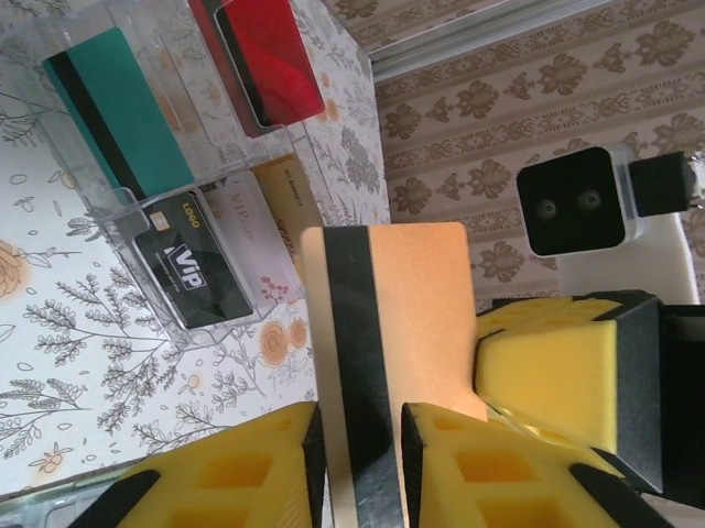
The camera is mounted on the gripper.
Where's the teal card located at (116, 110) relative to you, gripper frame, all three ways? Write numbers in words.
left: five inches, up: two inches, forward: seven inches

